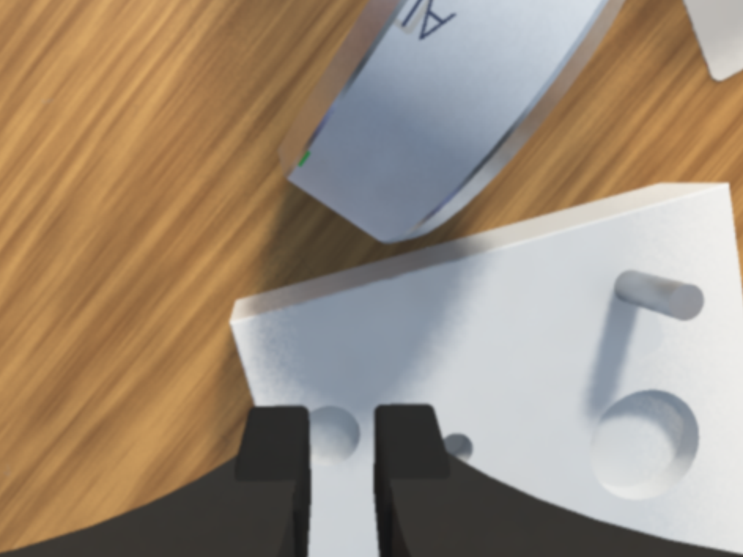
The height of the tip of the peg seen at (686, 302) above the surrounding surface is 0.02 m.
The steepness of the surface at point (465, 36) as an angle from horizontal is 14 deg.
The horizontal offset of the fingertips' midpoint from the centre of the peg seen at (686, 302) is 0.09 m.
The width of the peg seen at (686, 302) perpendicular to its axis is 0.01 m.
